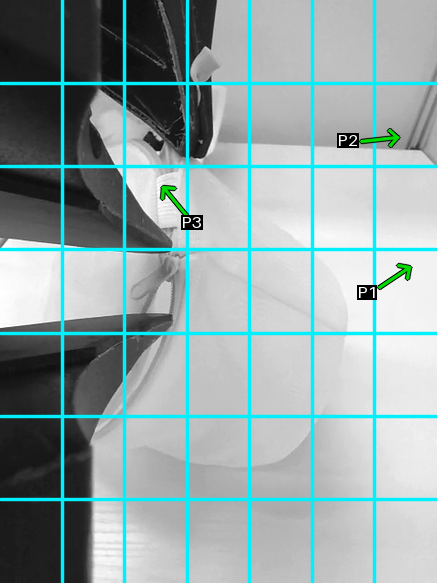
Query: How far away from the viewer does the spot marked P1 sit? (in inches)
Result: 18.0
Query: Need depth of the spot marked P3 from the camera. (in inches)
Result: 6.2
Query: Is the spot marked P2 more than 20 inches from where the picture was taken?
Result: yes
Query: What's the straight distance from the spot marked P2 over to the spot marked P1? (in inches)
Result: 19.3
